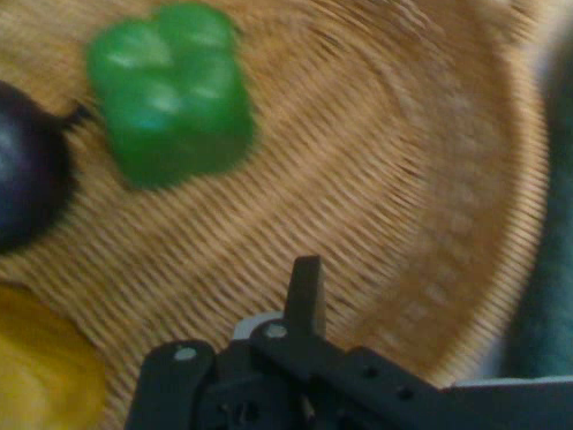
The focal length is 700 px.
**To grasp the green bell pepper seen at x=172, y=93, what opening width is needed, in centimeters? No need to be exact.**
6 cm

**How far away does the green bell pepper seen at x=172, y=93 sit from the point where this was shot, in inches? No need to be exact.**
The depth is 10 in.

